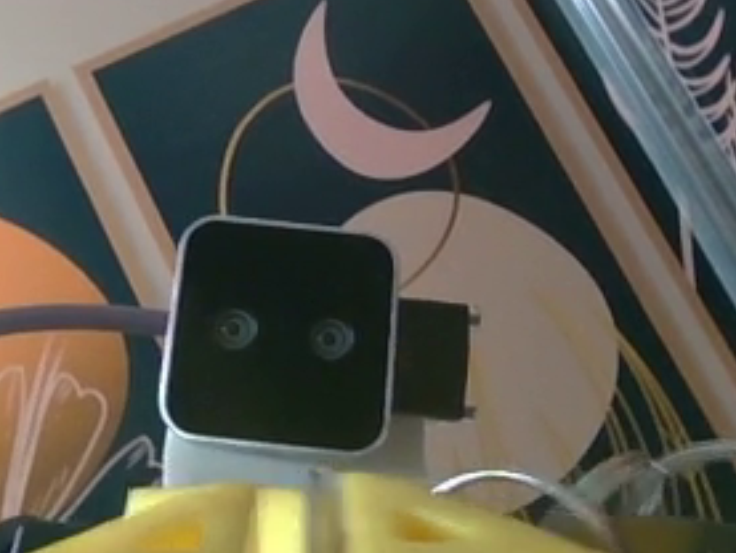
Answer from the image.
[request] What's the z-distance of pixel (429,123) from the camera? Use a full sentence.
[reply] Pixel (429,123) has a depth from the camera of 84.5 centimetres.
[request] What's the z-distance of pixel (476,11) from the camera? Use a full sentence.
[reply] Pixel (476,11) has a depth from the camera of 86.1 centimetres.
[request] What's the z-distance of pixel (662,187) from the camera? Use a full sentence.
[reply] Pixel (662,187) has a depth from the camera of 86.6 centimetres.
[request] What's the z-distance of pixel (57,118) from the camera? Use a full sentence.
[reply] Pixel (57,118) has a depth from the camera of 79.6 centimetres.
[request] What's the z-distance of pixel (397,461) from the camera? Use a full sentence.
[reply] Pixel (397,461) has a depth from the camera of 20.1 centimetres.
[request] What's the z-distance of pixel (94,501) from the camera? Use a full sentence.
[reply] Pixel (94,501) has a depth from the camera of 76.9 centimetres.
